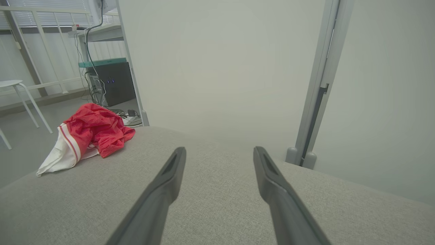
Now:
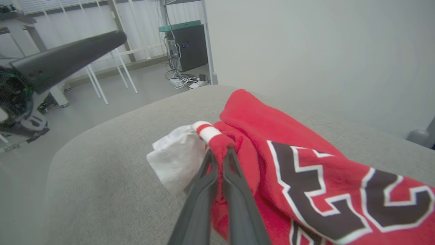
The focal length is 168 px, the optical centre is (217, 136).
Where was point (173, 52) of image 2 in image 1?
[96, 87]
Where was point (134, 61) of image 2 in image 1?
[46, 96]
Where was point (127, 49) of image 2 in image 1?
[37, 82]
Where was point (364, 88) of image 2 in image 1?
[256, 122]
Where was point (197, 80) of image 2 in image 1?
[126, 116]
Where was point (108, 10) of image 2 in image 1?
[12, 40]
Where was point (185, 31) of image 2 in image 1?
[110, 68]
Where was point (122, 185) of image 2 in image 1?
[64, 232]
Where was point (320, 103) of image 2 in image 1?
[232, 133]
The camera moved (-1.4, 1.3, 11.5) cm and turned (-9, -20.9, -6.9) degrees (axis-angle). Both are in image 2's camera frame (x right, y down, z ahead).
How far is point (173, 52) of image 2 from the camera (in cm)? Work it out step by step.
Same point in image 1: (96, 87)
Lens distortion: small
Without the rotation = (96, 87) rotated by (9, 20.9, 6.9) degrees = (175, 58)
Parallax in y = 58 - 52 = 6 px, too small to triangulate
Estimated depth ≈ 185.8 cm
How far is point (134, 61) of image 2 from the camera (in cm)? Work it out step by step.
Same point in image 1: (46, 96)
Lens distortion: too large to triangulate
Estimated depth ≈ 260.6 cm
